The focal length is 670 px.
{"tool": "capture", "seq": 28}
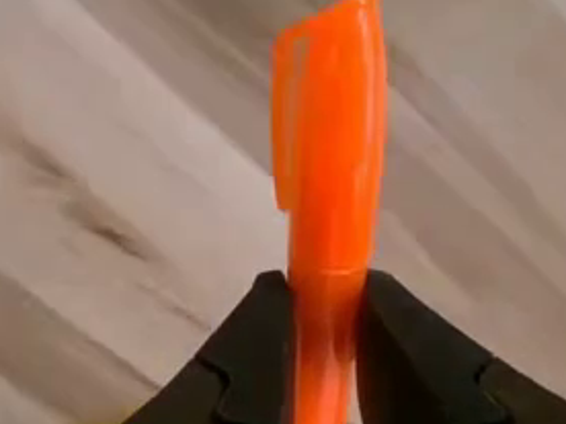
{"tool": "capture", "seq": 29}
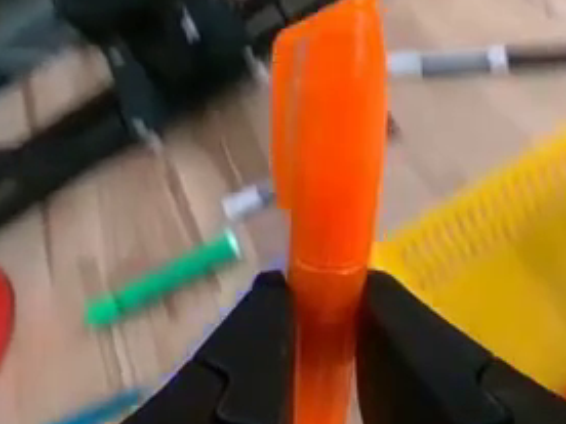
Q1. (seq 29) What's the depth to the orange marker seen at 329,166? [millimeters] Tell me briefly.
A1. 89 millimeters from the camera.

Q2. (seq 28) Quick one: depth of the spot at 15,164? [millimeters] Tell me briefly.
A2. 203 millimeters or so.

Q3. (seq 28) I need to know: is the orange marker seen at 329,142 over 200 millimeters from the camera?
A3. No

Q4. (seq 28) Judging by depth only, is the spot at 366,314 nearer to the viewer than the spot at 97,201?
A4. Yes

